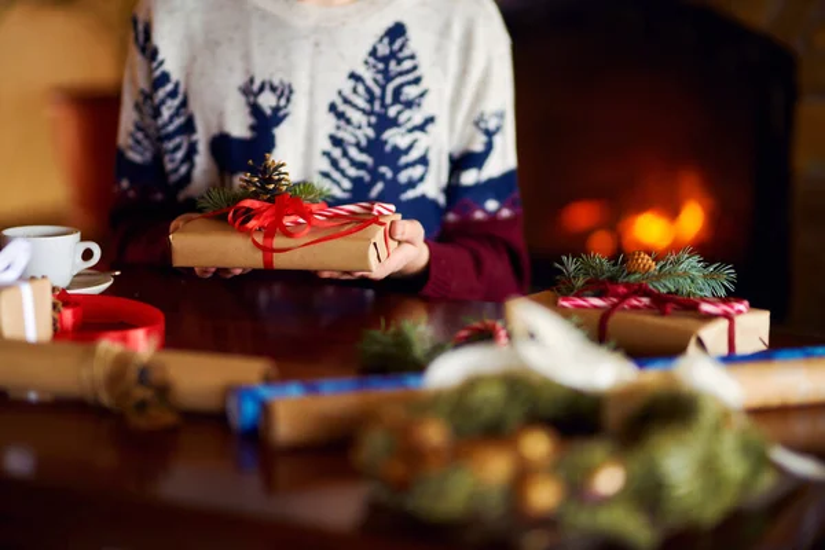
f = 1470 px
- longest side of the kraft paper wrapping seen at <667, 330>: 0.8 ft
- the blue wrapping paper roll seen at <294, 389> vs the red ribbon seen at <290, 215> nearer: the blue wrapping paper roll
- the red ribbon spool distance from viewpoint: 4.8 ft
